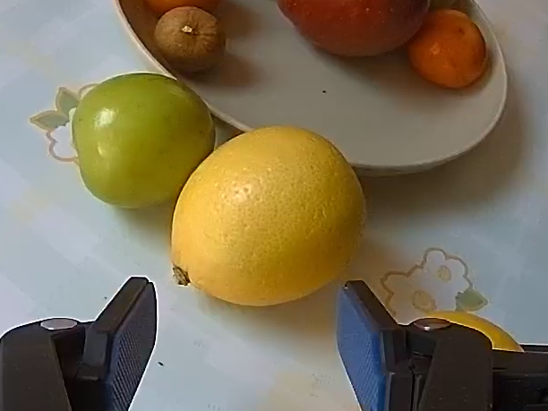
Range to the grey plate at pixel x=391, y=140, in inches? 11.4 in
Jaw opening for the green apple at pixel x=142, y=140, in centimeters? 4.6 cm
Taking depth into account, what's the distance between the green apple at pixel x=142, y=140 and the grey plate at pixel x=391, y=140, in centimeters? 12.4 cm
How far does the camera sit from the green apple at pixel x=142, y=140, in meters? 0.210 m
